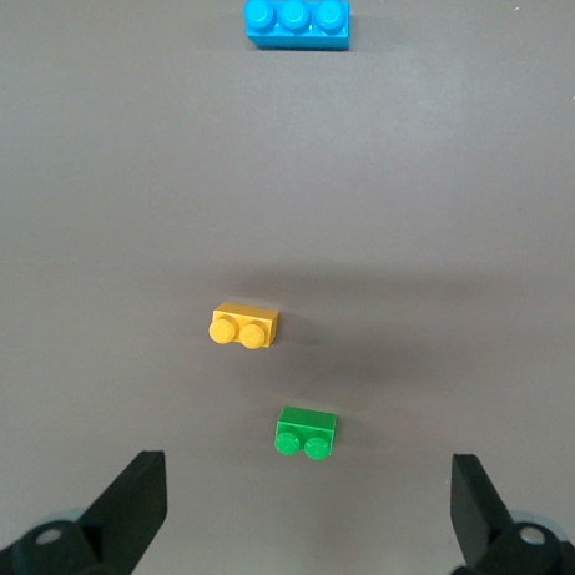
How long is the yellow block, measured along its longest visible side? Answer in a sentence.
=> It's about 6.4 cm long.
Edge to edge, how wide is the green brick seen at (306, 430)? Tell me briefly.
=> 6.2 cm or so.
